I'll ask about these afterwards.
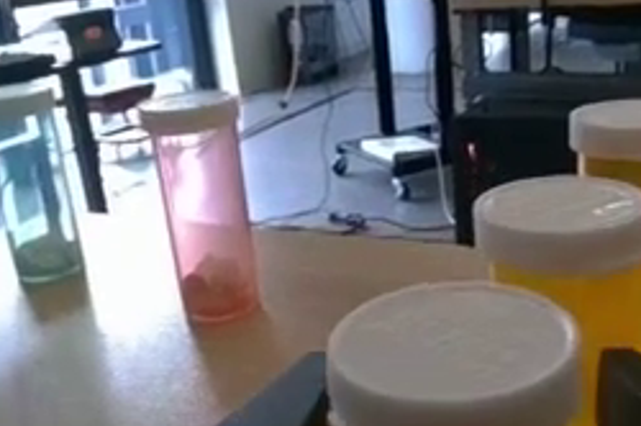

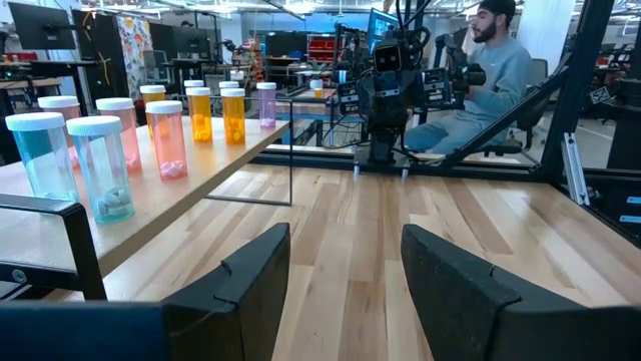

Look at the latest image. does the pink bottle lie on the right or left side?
Left

